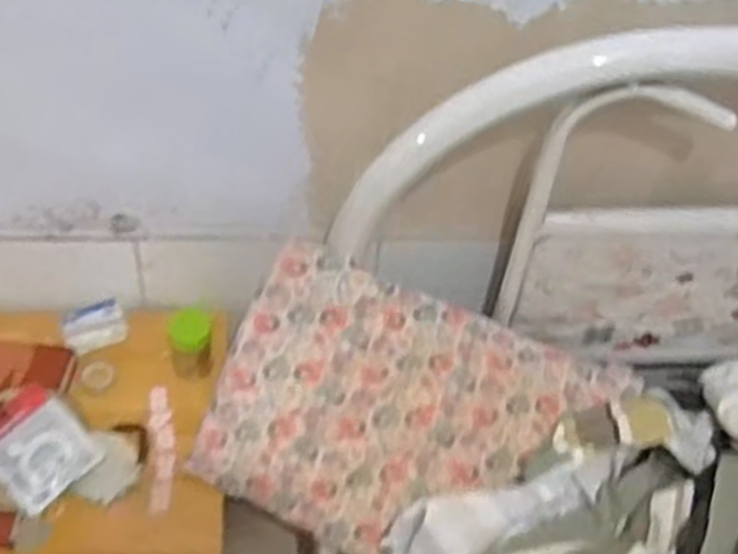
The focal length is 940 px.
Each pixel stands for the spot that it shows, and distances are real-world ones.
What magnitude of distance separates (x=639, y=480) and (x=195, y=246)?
2.061ft

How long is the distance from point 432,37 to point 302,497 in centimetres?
52.1

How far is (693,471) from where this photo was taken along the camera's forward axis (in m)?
1.184

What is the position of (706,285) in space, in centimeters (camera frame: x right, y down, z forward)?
(42.2, 1.0, 122.4)

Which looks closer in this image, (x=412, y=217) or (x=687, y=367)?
(x=412, y=217)

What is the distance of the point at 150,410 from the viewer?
1.136 meters

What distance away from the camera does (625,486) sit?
1.163m

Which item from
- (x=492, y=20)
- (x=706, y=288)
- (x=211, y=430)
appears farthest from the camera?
(x=706, y=288)

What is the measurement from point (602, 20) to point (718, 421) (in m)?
0.525

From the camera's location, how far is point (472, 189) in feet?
3.790

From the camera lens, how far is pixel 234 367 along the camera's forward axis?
3.546ft

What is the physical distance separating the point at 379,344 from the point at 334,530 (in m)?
0.218

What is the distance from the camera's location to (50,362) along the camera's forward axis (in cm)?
116.3

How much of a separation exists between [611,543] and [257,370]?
45.7 cm

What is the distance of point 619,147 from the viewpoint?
1.123 metres

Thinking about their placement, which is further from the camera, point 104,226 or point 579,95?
point 104,226

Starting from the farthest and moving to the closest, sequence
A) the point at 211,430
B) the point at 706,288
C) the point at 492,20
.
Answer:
the point at 706,288
the point at 211,430
the point at 492,20

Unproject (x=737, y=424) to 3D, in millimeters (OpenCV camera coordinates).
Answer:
(444, 179, 1184)

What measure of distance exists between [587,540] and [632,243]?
35.1cm

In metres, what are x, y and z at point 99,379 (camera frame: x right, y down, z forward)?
(-0.339, 0.130, 1.170)

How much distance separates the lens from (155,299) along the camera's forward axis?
1.248 meters

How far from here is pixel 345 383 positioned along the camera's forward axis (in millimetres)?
1074

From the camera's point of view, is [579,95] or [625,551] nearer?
[579,95]
